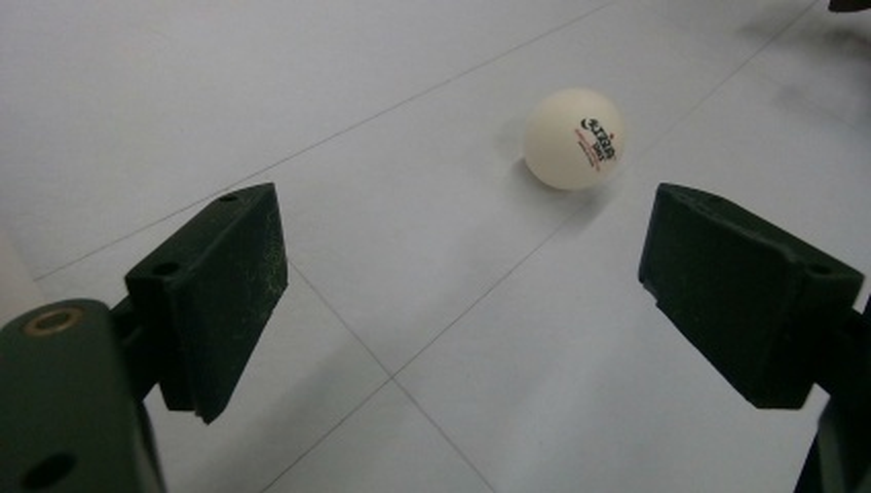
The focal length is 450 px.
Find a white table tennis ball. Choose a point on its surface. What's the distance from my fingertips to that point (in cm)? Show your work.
Where the fingertips would meet: at (454, 227), depth ≈ 10.8 cm
White table tennis ball: at (576, 130), depth ≈ 16.1 cm
Forward = object depth - fingertip depth = 16.1 - 10.8 = 5.3 cm
Right of the fingertips ≈ 4.6 cm
Down from the fingertips ≈ -3.7 cm
Distance = √(forward² + right² + down²) = √(5.3² + 4.6² + (-3.7)²) = 7.9 cm
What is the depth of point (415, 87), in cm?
21.4
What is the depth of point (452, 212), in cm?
17.4
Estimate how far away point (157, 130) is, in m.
0.171
